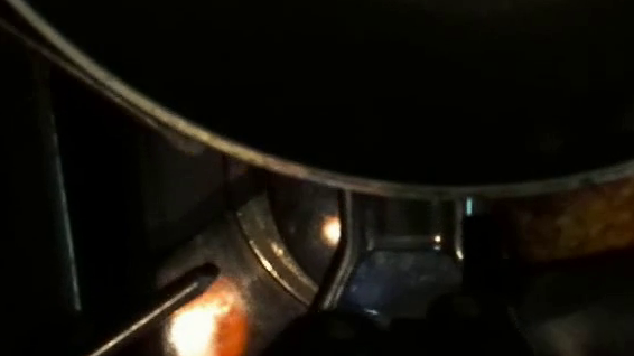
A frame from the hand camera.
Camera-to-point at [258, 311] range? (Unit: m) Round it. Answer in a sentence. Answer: The range from the camera to the point at [258, 311] is 0.27 m.
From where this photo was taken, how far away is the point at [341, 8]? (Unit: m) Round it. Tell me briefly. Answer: The depth of the point at [341, 8] is 0.19 m.
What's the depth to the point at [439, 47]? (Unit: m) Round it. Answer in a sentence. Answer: The distance from the camera to the point at [439, 47] is 0.18 m.
